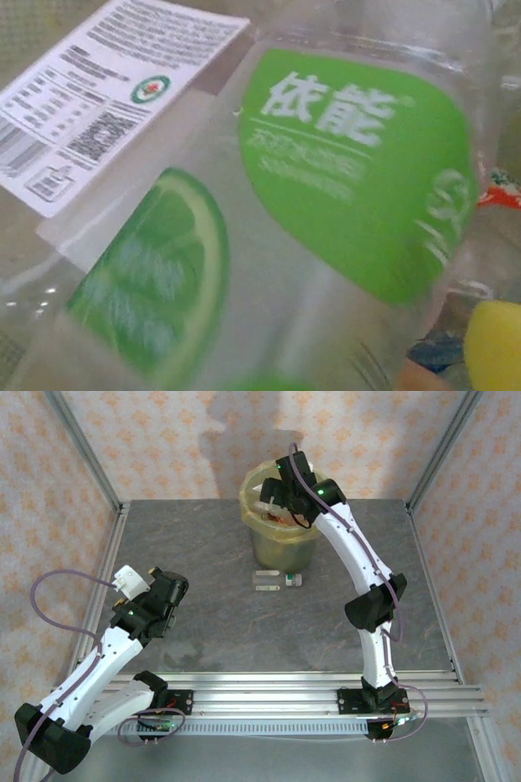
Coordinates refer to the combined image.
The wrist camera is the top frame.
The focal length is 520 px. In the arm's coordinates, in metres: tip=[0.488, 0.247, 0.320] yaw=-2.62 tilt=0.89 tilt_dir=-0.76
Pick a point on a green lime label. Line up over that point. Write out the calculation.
Green lime label: at (314, 200)
Where the gripper would land: (215, 323)
Gap right in the image ≈ 0.019 m
Gap up in the image ≈ 0.021 m
Image right, in the arm's axes = (cos(yaw), sin(yaw)) = (cos(-2.62), sin(-2.62)) = (-0.867, -0.498)
Image up, in the arm's axes = (-sin(yaw), cos(yaw)) = (0.498, -0.867)
Move = gap right * image right + gap up * image up = 0.019 * (-0.867, -0.498) + 0.021 * (0.498, -0.867) = (-0.006, -0.028) m
Target = tip + move = (0.488, 0.247) + (-0.006, -0.028) = (0.482, 0.219) m
Distance to move = sqrt((-0.006)^2 + (-0.028)^2) = 0.029 m
Lined up to begin with (within 0.02 m)? 0.029 >= 0.02, so no
